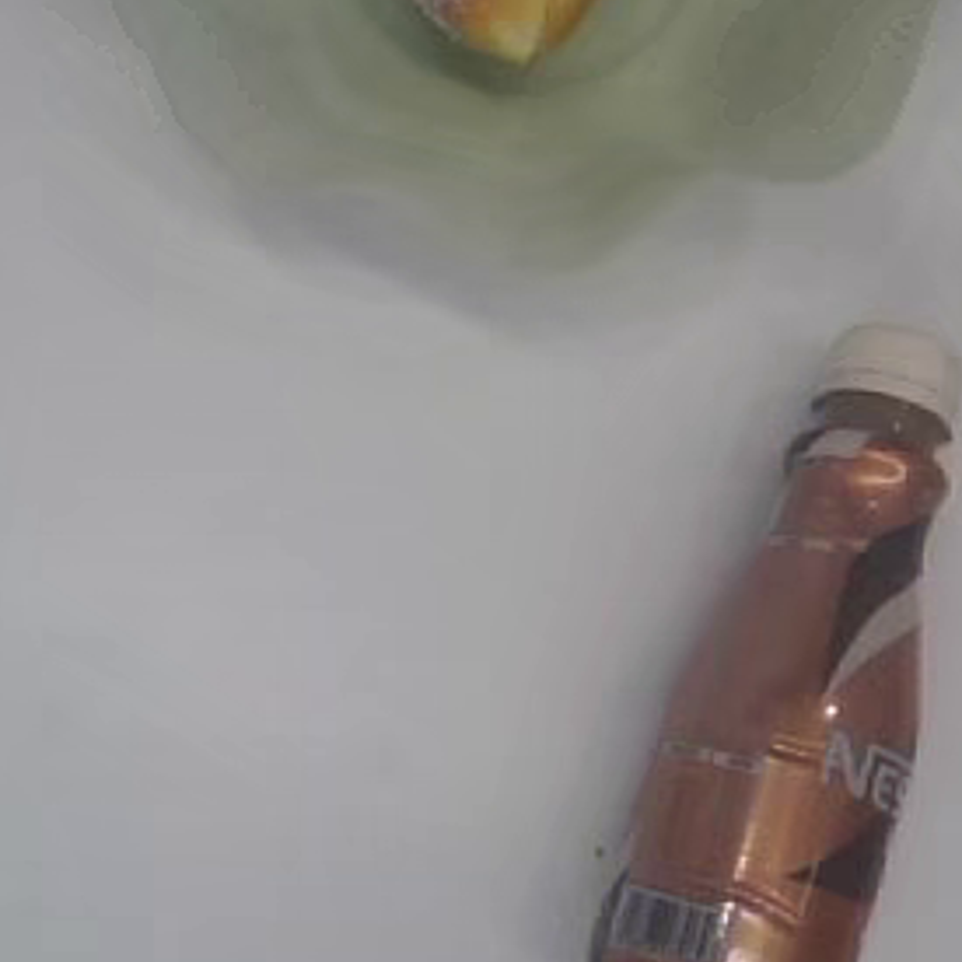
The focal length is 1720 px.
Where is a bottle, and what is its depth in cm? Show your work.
Location: (736, 914)
Edge pixels: (699, 645), (915, 716)
Span in the image = √((915 - 699)² + (716 - 645)²) = 227 px
Physical span ≈ 4.9 cm
Distance from the camera = focal length · physical span / span in the image = 1720 · 4.9 / 227 = 37.1 cm
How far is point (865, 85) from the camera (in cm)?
40.2
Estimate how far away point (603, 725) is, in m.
0.419
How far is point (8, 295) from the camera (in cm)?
42.4
